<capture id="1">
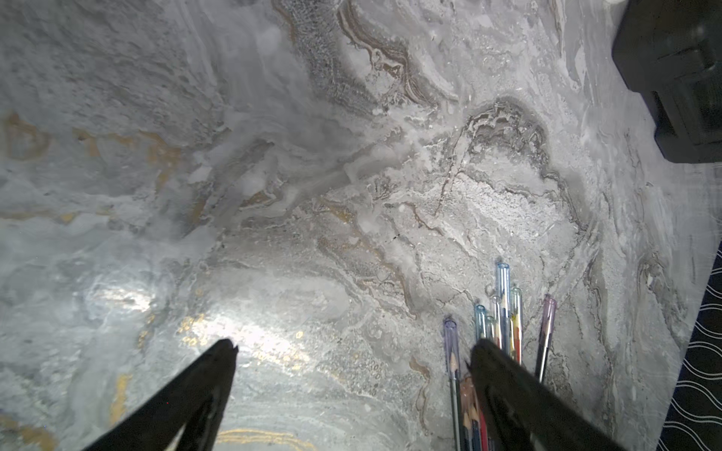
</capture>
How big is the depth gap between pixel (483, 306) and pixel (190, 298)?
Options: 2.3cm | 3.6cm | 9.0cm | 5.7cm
9.0cm
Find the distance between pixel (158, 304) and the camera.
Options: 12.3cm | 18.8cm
12.3cm
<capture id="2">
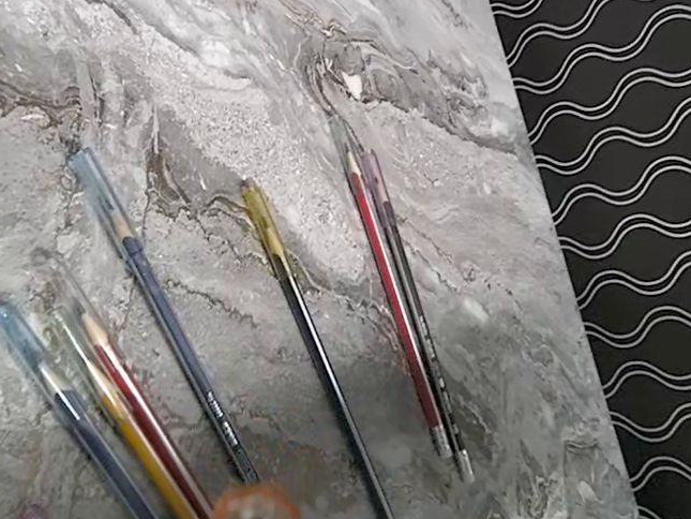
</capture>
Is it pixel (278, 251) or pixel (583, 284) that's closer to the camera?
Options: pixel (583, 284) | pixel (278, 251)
pixel (278, 251)
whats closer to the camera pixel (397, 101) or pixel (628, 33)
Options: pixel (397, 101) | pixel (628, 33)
pixel (397, 101)
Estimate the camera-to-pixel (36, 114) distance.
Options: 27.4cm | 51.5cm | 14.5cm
27.4cm
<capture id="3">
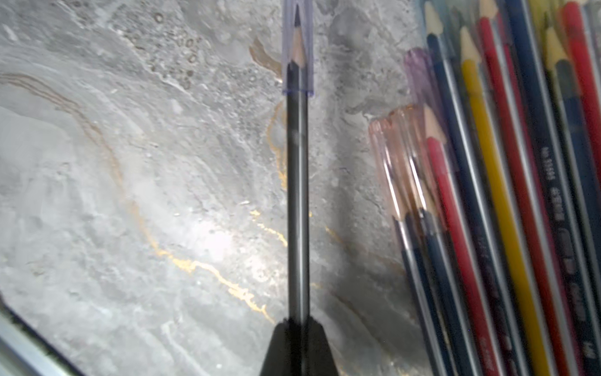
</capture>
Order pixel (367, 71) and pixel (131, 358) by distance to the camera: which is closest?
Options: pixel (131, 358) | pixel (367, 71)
pixel (367, 71)
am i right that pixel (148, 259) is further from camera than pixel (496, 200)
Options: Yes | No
Yes
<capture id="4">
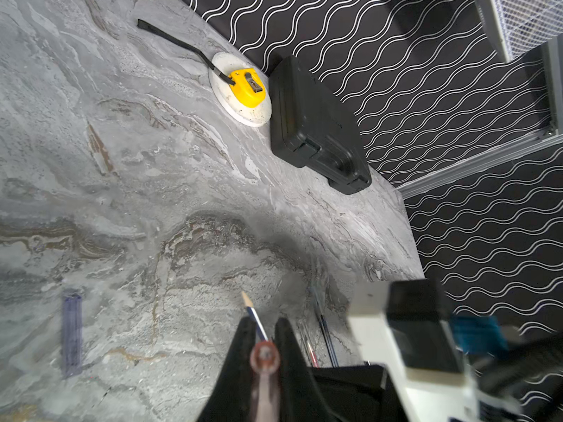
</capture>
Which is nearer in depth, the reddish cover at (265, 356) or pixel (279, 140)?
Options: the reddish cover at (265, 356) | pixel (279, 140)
the reddish cover at (265, 356)
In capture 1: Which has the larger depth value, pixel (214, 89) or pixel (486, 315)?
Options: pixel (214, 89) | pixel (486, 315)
pixel (486, 315)
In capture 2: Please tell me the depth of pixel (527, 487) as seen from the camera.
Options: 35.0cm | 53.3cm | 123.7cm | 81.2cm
53.3cm
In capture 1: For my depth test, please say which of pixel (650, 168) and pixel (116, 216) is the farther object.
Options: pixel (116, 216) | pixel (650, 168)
pixel (650, 168)
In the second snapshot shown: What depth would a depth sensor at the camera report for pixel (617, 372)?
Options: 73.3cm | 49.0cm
73.3cm
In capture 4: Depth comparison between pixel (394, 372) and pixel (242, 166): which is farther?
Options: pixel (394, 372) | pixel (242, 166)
pixel (242, 166)
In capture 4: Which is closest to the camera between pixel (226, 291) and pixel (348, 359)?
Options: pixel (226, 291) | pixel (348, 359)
pixel (226, 291)
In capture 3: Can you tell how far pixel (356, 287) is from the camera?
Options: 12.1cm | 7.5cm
12.1cm
